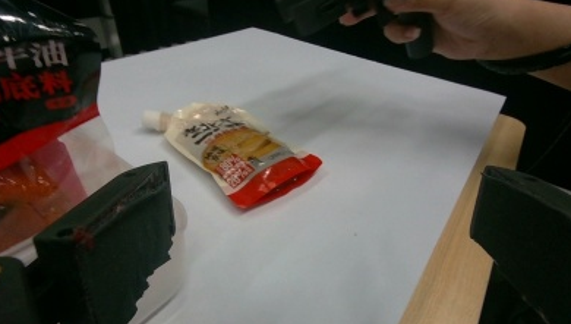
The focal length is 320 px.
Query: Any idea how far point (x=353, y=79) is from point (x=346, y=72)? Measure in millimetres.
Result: 31 millimetres
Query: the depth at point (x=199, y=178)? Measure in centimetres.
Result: 26.9 centimetres
